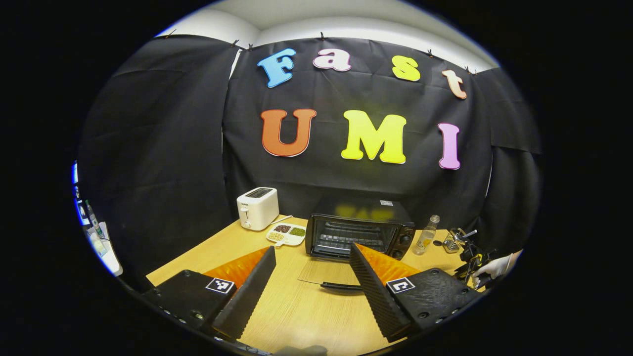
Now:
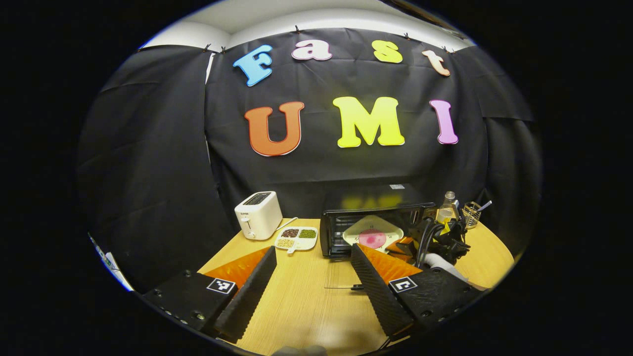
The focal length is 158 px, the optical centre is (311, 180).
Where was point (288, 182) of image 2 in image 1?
[290, 182]
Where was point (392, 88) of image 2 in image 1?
[404, 106]
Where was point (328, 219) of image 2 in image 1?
[315, 221]
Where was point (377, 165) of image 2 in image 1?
[374, 179]
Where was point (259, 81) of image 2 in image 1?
[279, 84]
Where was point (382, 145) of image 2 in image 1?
[382, 161]
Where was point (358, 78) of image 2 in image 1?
[372, 93]
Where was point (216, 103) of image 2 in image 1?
[236, 99]
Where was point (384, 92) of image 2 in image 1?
[395, 109]
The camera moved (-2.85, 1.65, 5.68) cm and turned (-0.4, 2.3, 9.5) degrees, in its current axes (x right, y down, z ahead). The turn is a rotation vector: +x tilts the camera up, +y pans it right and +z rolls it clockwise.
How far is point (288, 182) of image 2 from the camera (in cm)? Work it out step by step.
Same point in image 1: (290, 182)
Lens distortion: small
Corrected for the turn = (290, 182) rotated by (0.4, -2.3, -9.5) degrees = (284, 185)
Disparity in x = 284 − 288 = -4 px, too small to triangulate
Depth by eye ≈ 69.1 cm
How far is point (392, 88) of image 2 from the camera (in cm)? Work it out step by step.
Same point in image 1: (404, 106)
Lens distortion: too large to triangulate
Depth by eye ≈ 55.3 cm
